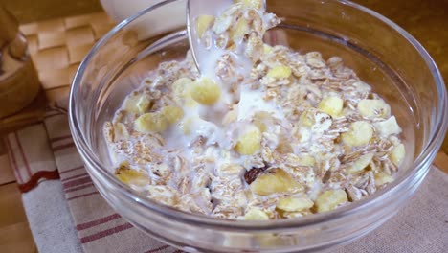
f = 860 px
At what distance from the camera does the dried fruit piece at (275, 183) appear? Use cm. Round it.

36 centimetres

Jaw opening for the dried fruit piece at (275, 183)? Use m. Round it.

0.01 metres

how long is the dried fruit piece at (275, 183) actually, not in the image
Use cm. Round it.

2 centimetres

